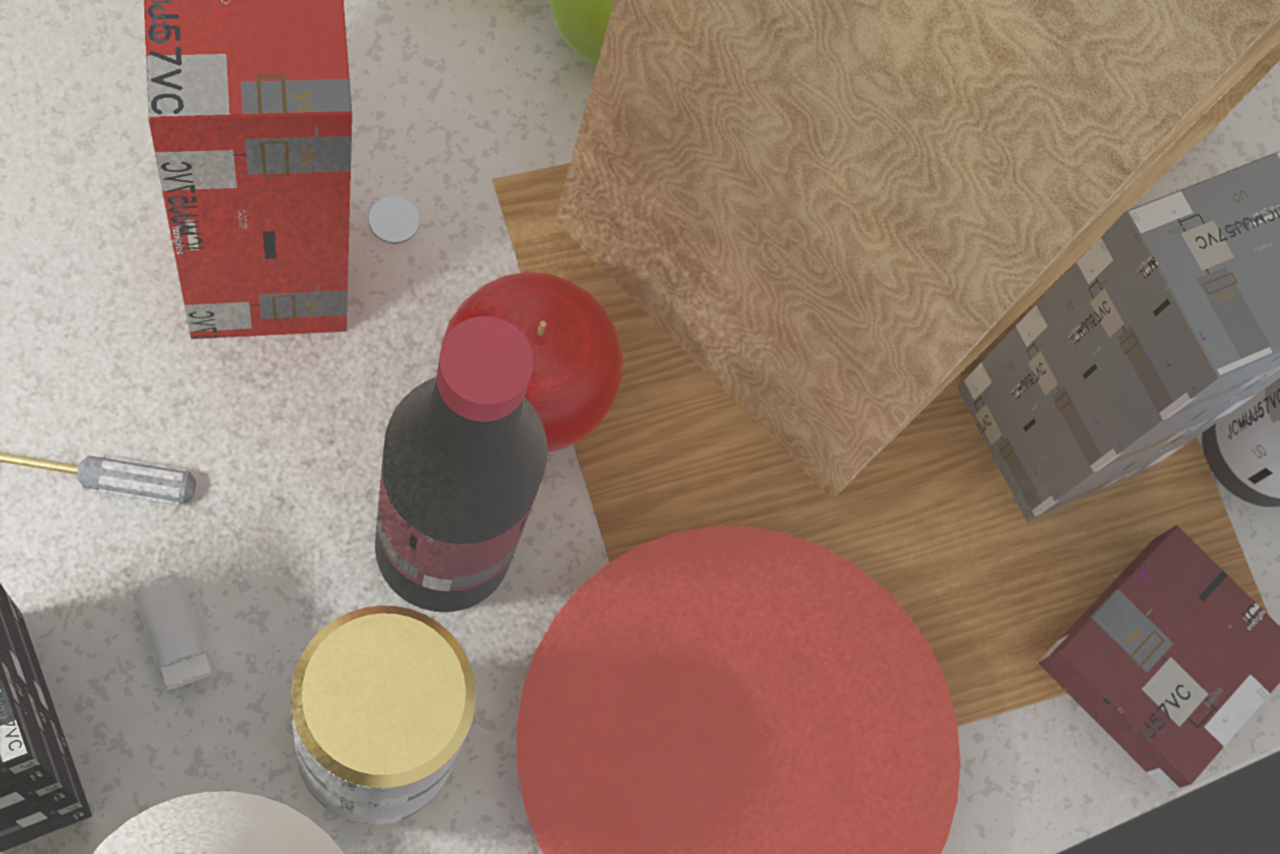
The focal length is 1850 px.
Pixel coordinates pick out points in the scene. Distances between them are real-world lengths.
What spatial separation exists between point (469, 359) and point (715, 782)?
27.6 cm

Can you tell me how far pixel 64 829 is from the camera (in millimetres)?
743

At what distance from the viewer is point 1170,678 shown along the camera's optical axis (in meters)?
0.808

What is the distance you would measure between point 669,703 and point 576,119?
28.3 centimetres

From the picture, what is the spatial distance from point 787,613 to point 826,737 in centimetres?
5.6

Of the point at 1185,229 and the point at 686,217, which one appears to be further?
the point at 686,217

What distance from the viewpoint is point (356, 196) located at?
85.1cm

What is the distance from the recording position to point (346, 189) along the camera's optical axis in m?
0.691

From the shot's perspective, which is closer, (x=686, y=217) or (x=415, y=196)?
(x=686, y=217)

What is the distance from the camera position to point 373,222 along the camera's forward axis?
0.846m

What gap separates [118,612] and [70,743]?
0.187 feet

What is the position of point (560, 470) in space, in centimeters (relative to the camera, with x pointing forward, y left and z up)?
(82.4, 3.6, -1.9)

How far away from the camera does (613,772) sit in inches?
30.70

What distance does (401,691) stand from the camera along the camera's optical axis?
660 mm

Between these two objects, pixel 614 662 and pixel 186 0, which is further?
pixel 614 662

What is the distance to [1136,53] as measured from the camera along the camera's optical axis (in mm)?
492

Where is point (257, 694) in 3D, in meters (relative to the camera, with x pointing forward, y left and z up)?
(0.772, 0.160, -0.112)
